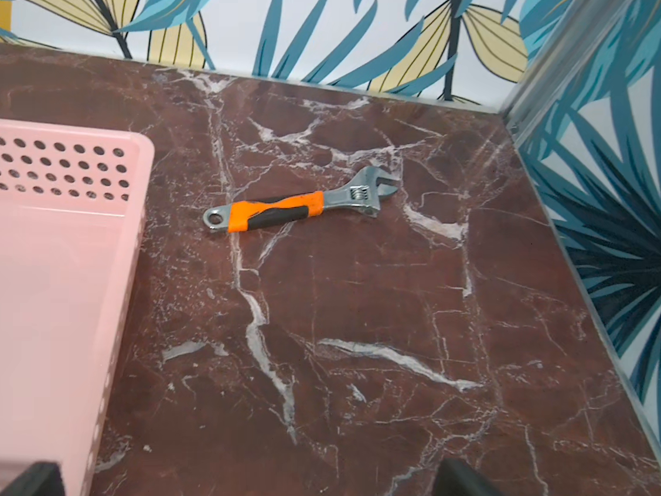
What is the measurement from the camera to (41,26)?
435 mm

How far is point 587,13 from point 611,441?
0.424 meters

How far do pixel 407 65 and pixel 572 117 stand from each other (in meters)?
0.202

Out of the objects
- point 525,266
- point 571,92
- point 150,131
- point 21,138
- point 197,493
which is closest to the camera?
point 197,493

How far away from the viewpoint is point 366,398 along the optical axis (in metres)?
0.306

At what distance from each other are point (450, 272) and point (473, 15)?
310 millimetres

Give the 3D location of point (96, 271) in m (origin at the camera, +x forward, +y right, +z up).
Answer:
(0.290, -0.191, -0.017)

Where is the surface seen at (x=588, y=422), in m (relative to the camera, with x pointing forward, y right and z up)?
(0.351, 0.191, -0.126)

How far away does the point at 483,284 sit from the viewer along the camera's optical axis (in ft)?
1.320

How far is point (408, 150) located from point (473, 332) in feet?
0.694

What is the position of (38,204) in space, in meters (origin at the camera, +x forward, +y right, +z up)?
(0.301, -0.255, 0.036)

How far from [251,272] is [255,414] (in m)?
0.111

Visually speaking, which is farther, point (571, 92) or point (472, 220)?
point (571, 92)

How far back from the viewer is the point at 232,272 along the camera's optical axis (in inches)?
13.02

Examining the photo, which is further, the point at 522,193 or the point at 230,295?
the point at 522,193

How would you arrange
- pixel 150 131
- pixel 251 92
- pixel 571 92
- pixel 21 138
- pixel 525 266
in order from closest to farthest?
1. pixel 21 138
2. pixel 150 131
3. pixel 525 266
4. pixel 251 92
5. pixel 571 92

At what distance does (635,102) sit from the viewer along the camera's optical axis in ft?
1.583

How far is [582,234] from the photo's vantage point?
0.520 m

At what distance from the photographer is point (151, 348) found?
27.4 cm

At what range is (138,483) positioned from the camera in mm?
226

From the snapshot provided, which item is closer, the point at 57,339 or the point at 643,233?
the point at 57,339

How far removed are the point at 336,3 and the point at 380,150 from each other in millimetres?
173

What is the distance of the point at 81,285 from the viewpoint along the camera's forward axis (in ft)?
0.918
